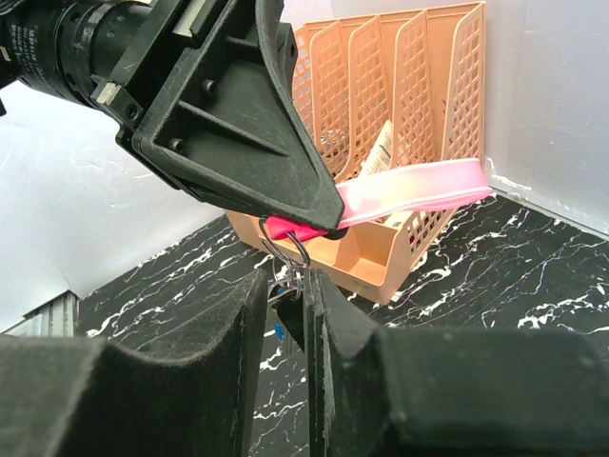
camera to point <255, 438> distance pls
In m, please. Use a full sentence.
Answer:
Point <255, 438> lies at roughly 0.426 m from the camera.
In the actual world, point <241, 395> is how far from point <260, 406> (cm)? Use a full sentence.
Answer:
The 3D distance between point <241, 395> and point <260, 406> comes to 41.2 cm.
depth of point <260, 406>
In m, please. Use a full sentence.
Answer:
The range from the camera to point <260, 406> is 0.454 m.
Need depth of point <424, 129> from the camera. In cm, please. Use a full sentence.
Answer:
Along the camera's viewing axis, point <424, 129> is 62.2 cm out.
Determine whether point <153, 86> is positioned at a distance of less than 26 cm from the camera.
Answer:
Yes.
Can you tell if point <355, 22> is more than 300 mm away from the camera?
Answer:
Yes.
